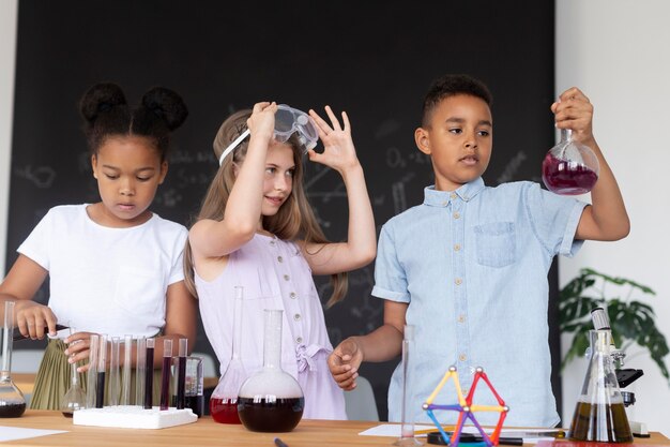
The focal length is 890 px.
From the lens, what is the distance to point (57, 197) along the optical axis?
4586 mm

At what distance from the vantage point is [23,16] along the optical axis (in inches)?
186

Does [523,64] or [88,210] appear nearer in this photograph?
[88,210]

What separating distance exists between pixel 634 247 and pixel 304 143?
2.42 meters

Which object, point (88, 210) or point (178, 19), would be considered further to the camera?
point (178, 19)

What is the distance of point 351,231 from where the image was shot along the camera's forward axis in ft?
7.54

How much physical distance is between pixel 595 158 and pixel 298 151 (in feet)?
2.70

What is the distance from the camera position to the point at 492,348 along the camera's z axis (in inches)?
84.3

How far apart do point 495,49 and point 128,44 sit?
190cm

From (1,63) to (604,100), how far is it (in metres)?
3.09

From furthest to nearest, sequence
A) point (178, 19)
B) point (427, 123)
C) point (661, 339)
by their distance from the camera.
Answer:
point (178, 19), point (661, 339), point (427, 123)

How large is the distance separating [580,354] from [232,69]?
2.22 meters

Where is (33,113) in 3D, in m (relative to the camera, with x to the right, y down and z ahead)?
(-1.58, -0.58, 4.66)

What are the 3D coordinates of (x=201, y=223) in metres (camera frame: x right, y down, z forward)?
(-0.31, 0.00, 2.10)

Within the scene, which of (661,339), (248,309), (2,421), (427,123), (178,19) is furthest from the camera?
(178,19)

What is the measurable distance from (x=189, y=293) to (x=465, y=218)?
0.76m

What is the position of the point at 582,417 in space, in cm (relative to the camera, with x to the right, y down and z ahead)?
(41, 32, 146)

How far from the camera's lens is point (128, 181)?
2354 mm

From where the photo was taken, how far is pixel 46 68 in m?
4.70

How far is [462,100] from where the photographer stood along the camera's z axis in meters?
2.34

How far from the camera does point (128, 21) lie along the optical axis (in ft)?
15.4

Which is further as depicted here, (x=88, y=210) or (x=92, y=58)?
(x=92, y=58)

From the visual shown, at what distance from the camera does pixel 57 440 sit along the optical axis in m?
1.40
